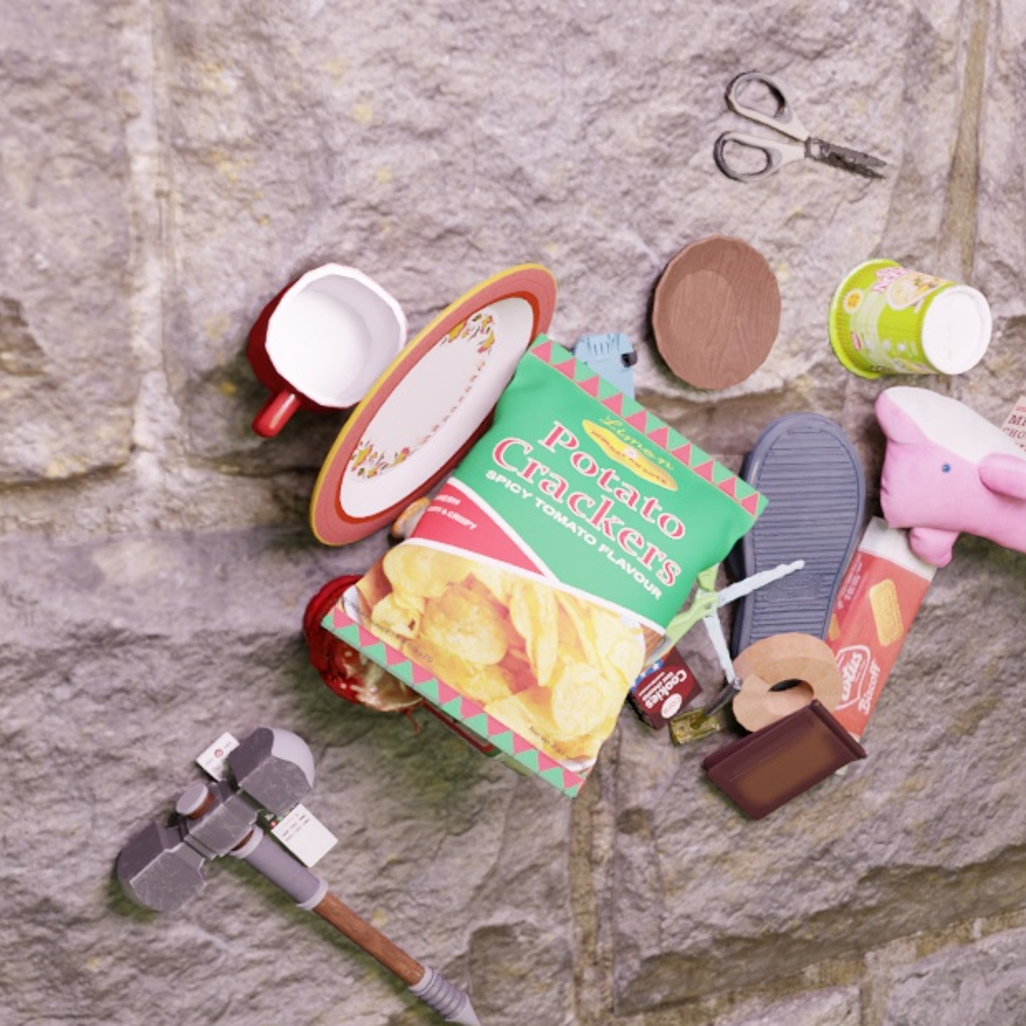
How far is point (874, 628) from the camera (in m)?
1.310
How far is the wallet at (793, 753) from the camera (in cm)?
128.9
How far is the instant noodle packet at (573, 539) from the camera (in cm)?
101.0
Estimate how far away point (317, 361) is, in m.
0.931
